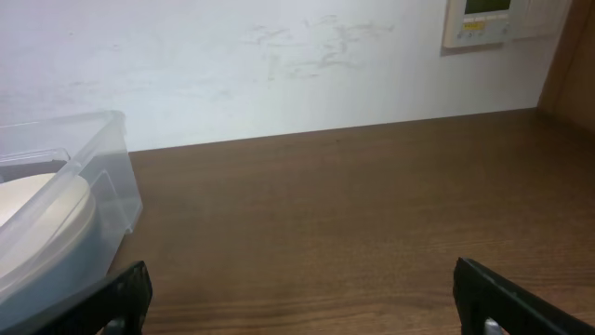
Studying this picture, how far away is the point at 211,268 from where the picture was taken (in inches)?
13.04

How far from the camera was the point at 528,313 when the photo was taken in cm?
6.4

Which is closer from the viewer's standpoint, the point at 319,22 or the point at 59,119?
the point at 59,119

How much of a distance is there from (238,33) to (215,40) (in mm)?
43

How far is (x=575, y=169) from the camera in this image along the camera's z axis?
427mm

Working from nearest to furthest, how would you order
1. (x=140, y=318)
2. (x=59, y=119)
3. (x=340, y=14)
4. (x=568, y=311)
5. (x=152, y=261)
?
(x=140, y=318)
(x=568, y=311)
(x=152, y=261)
(x=59, y=119)
(x=340, y=14)

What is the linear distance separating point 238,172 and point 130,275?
0.431 m

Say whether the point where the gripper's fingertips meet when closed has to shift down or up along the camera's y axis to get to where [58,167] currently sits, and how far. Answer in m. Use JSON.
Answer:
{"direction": "up", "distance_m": 0.033}

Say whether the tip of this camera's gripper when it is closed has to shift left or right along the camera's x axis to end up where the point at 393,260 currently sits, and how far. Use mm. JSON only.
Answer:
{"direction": "right", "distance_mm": 105}

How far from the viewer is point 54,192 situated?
0.255m

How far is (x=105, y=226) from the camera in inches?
13.38

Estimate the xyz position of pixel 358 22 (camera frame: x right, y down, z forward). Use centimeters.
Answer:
(11.2, -25.2, 52.7)

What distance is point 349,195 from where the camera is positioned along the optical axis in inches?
16.68

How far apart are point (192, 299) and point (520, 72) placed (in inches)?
27.35

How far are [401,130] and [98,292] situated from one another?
595mm

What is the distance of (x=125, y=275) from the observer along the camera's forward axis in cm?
8.2

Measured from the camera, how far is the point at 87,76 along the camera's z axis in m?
0.545

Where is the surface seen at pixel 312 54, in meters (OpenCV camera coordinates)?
(0.033, -0.205, 0.551)

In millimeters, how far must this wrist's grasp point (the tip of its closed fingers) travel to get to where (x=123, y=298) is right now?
48

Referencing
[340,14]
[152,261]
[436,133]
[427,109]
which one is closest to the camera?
[152,261]

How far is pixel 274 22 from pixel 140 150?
373 mm

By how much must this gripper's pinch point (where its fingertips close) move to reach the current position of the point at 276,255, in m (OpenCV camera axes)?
(-0.020, 0.065, 0.244)

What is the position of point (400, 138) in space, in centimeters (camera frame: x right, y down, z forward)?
(19.9, -5.3, 56.9)

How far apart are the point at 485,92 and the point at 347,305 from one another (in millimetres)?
548

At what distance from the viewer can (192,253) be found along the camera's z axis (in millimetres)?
354

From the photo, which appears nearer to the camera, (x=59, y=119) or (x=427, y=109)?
(x=59, y=119)

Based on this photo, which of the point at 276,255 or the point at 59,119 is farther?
the point at 59,119
